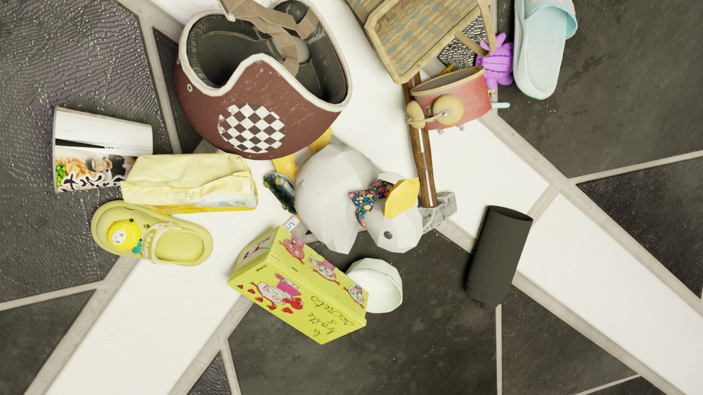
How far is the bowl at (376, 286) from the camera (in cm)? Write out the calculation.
Edge pixels: (363, 258), (391, 311)
Real size ≈ 11.1 cm
Size in pixels = √((391 − 363)² + (311 − 258)²) = 60 px
Focal length ≈ 500 px
Distance from the camera = focal length × real size / size in pixels = 500 × 11.1 / 60 = 92.5 cm
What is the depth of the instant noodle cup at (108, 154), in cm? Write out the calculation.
Edge pixels: (52, 149), (153, 149)
Real size ≈ 14.5 cm
Size in pixels = 153 − 52 = 101 px
Distance from the camera = focal length × real size / size in pixels = 500 × 14.5 / 101 = 71.8 cm
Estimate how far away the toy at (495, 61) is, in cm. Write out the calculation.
Edge pixels: (496, 35), (495, 93)
Real size ≈ 10.1 cm
Size in pixels = √((496 − 495)² + (93 − 35)²) = 58 px
Distance from the camera = focal length × real size / size in pixels = 500 × 10.1 / 58 = 87.1 cm
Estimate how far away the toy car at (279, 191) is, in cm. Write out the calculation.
Edge pixels: (264, 175), (296, 213)
Real size ≈ 8.4 cm
Size in pixels = √((296 − 264)² + (213 − 175)²) = 50 px
Distance from the camera = focal length × real size / size in pixels = 500 × 8.4 / 50 = 84.0 cm
